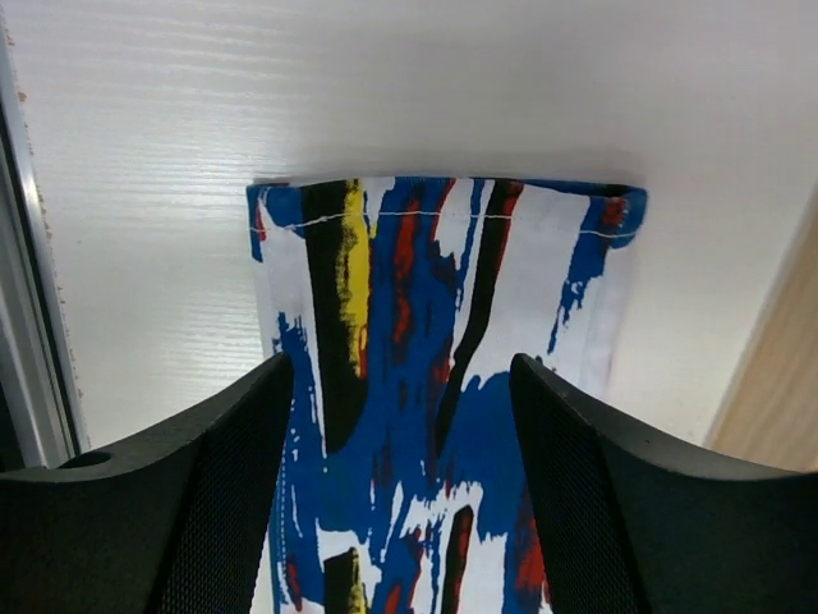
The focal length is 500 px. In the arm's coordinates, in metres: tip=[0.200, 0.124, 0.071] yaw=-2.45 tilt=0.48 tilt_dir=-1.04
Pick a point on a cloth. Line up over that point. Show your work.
Cloth: at (435, 294)
Where the gripper would land: (387, 293)
Gap right in the picture ≈ 0.019 m
Gap up in the picture ≈ -0.002 m
Picture right, in the arm's axes = (cos(yaw), sin(yaw)) = (cos(-2.45), sin(-2.45)) = (-0.770, -0.638)
Picture up, in the arm's axes = (-sin(yaw), cos(yaw)) = (0.638, -0.770)
Move = gap right × picture right + gap up × picture up = 0.019 × (-0.770, -0.638) + (-0.002) × (0.638, -0.770) = (-0.016, -0.011) m
Target = tip + move = (0.200, 0.124) + (-0.016, -0.011) = (0.184, 0.113) m
Length of the move = √((-0.016)² + (-0.011)²) = 0.019 m
Lined up before the move (within 0.02 m)? 0.019 < 0.02, so yes
